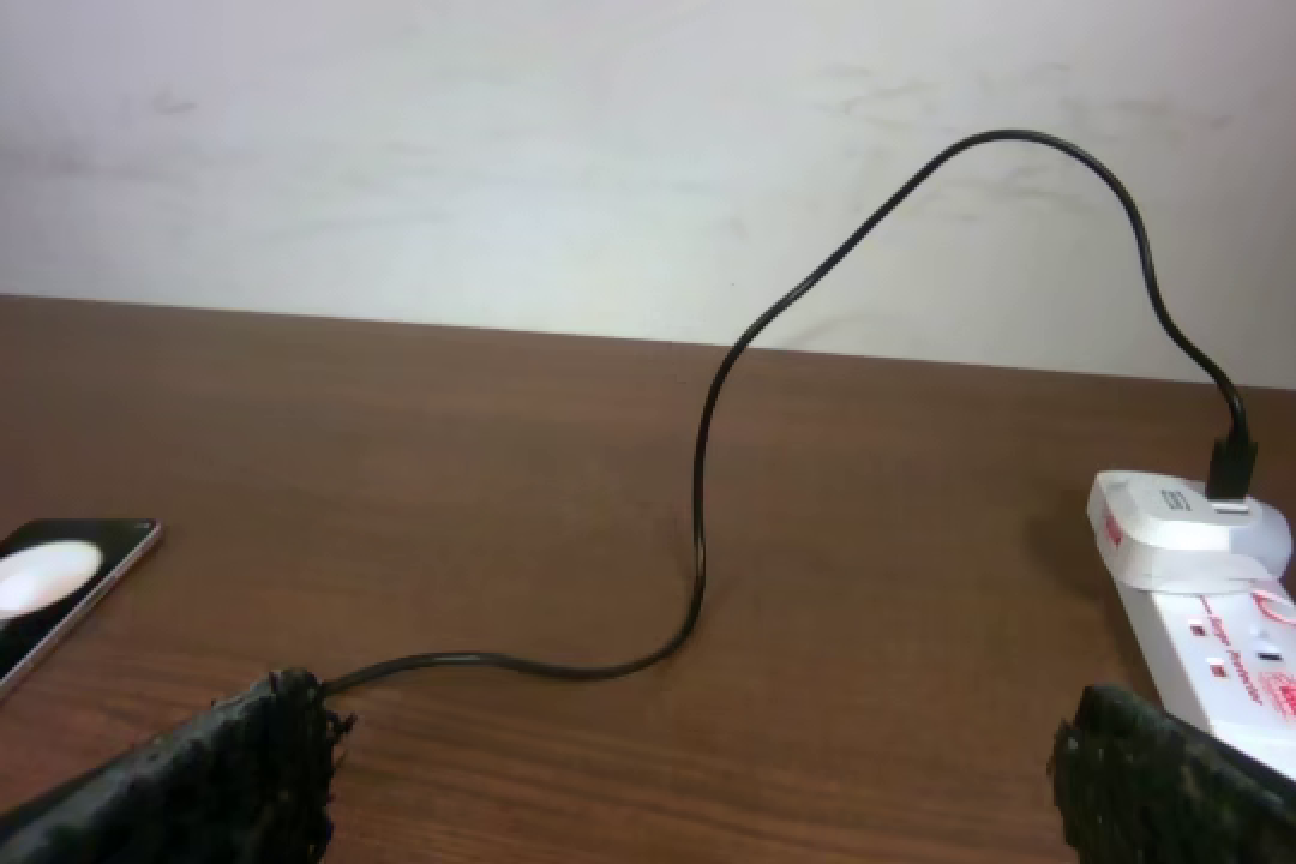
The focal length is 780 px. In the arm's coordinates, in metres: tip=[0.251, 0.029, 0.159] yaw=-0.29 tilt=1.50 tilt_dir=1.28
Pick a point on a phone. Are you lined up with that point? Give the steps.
Phone: at (25, 591)
Going straight down, the gripper lands: below the image
Gap right in the image ≈ -0.317 m
Gap up in the image ≈ 0.212 m
Image right, in the arm's axes = (cos(yaw), sin(yaw)) = (cos(-0.29), sin(-0.29)) = (0.958, -0.286)
Image up, in the arm's axes = (-sin(yaw), cos(yaw)) = (0.286, 0.958)
Move = gap right × image right + gap up × image up = -0.317 × (0.958, -0.286) + 0.212 × (0.286, 0.958) = (-0.243, 0.294) m
Target = tip + move = (0.251, 0.029) + (-0.243, 0.294) = (0.008, 0.323) m
Distance to move = √((-0.243)² + 0.294²) = 0.381 m
Lined up (within 0.02 m)? 0.381 ≥ 0.02, so no
